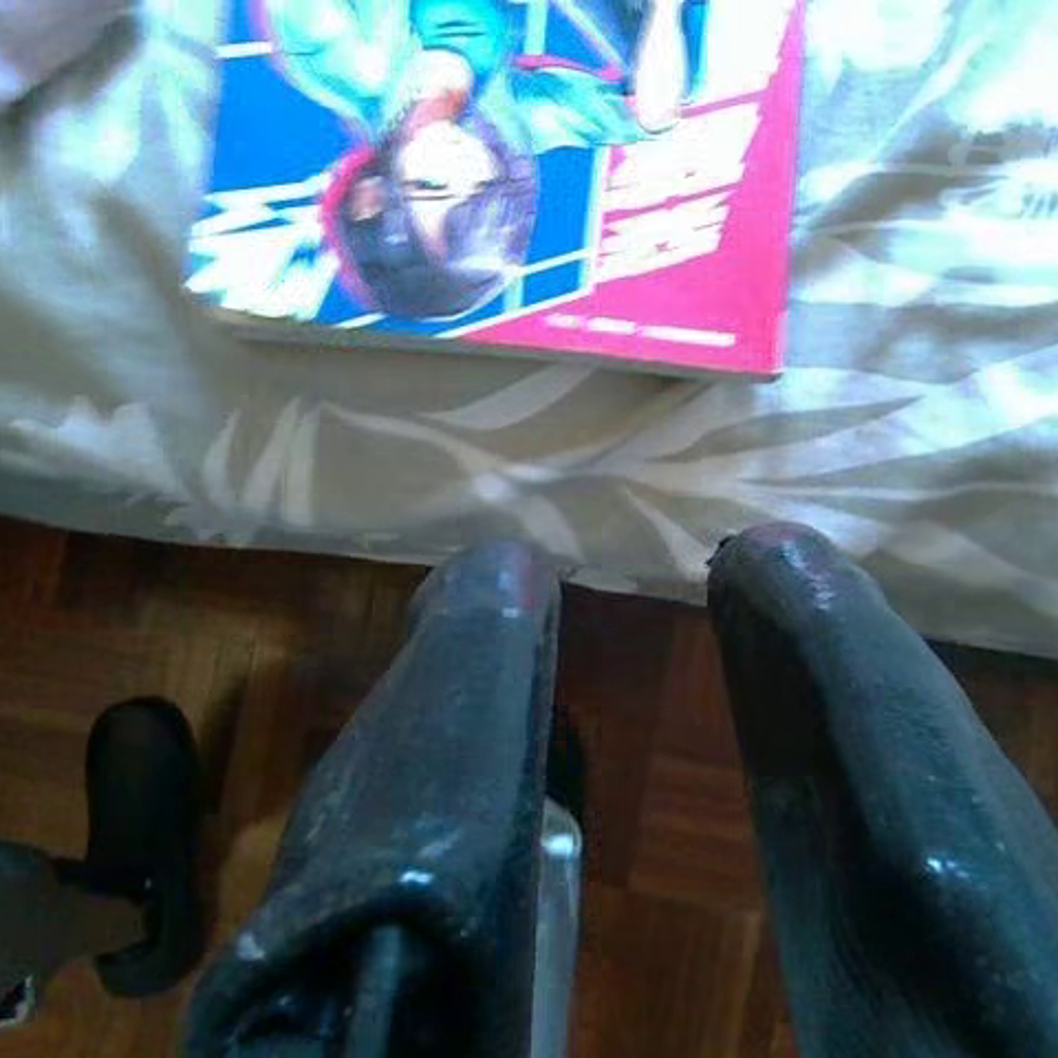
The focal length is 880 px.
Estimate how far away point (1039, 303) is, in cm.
28.5
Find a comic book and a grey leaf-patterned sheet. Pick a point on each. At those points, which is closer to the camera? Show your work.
Comic book: pixel (536, 177), depth: about 26.1 cm
Grey leaf-patterned sheet: pixel (1039, 402), depth: about 28.9 cm
Compare the depths: 26.1 < 28.9
Closer to the camera: comic book
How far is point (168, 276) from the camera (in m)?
0.27
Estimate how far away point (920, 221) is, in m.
0.28
